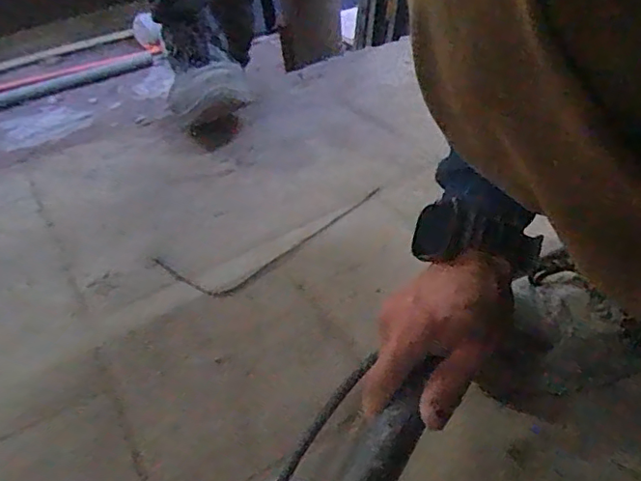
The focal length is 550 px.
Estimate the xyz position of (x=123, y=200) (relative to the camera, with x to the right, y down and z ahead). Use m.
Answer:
(-0.249, -0.050, 0.706)

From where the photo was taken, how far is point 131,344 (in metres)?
0.523

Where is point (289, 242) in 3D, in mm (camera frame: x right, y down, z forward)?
(-34, 3, 609)

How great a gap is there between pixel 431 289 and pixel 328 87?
0.609m

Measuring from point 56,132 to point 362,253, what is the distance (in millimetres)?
1452

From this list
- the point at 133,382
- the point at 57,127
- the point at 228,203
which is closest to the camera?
the point at 133,382

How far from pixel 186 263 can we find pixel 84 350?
135 mm

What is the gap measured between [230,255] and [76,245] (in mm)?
182

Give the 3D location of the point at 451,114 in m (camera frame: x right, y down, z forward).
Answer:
(0.057, -0.055, 0.243)

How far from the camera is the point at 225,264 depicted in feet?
1.945

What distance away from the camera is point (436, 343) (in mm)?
327

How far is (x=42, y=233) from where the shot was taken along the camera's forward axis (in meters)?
0.679

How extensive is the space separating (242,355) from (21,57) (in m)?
1.851

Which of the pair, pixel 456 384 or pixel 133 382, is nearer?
pixel 456 384

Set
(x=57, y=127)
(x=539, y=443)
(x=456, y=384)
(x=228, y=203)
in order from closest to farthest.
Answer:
1. (x=456, y=384)
2. (x=539, y=443)
3. (x=228, y=203)
4. (x=57, y=127)

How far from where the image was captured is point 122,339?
53.0 centimetres

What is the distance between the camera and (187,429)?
44.6 cm

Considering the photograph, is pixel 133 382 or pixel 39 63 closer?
pixel 133 382

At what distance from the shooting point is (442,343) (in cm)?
32.7

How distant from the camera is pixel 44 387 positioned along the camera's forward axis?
487 mm

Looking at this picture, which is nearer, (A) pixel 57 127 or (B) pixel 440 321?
(B) pixel 440 321

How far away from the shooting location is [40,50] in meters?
1.982

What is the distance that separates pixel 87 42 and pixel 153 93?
1.884ft
